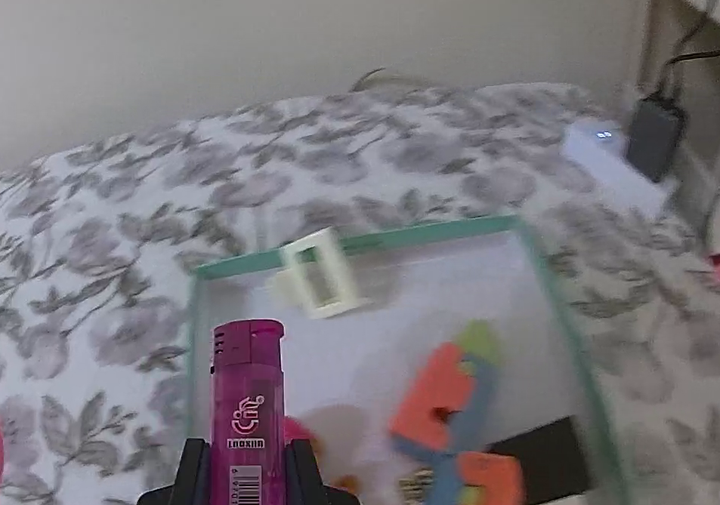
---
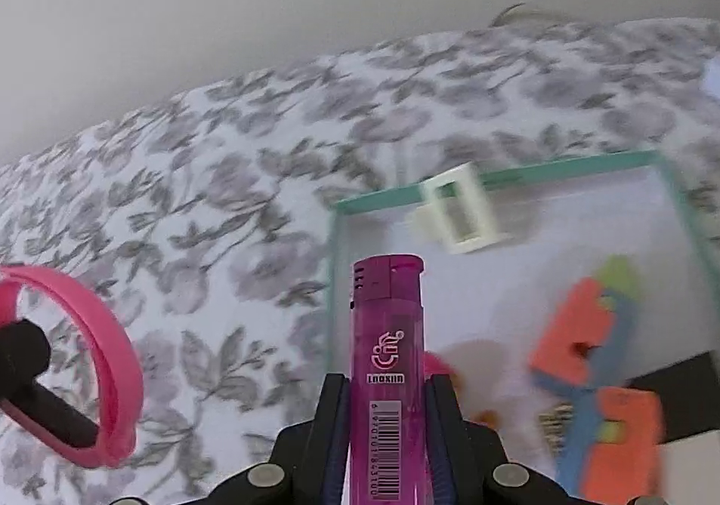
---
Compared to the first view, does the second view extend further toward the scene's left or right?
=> left
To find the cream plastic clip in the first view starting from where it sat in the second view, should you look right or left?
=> left
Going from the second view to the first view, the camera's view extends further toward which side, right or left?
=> right
